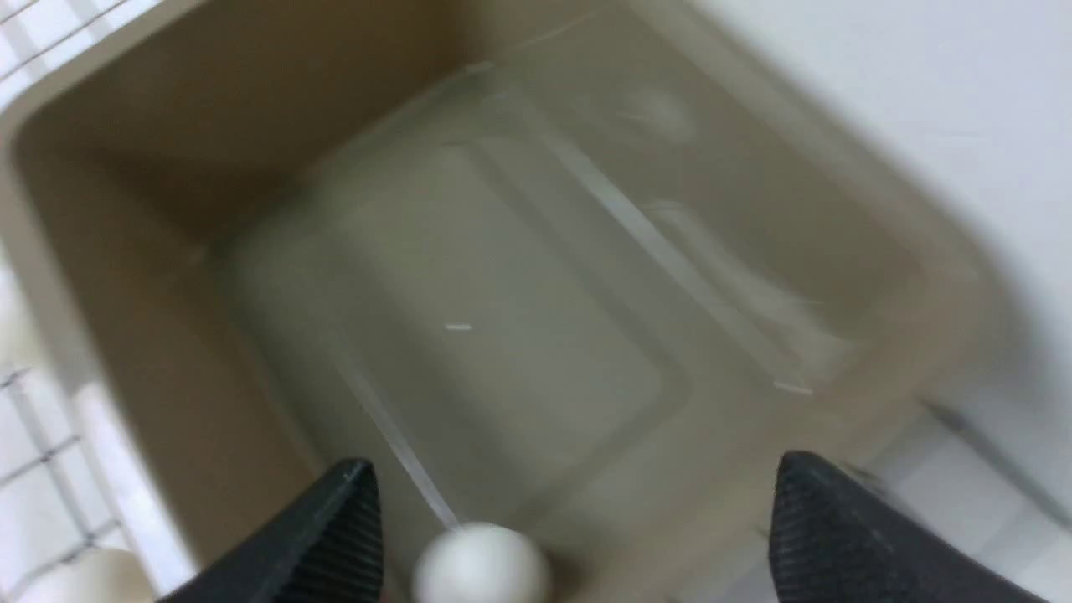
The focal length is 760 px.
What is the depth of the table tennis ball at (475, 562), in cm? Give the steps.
True span ≈ 4.7 cm
Edges: (418, 562), (546, 562)
Apparent span = 546 - 418 = 128 px
Distance = focal length × true span / apparent span = 760 × 4.7 / 128 = 27.9 cm
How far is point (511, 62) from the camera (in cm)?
35.8
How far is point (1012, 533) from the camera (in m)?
0.273
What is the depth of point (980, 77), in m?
0.186
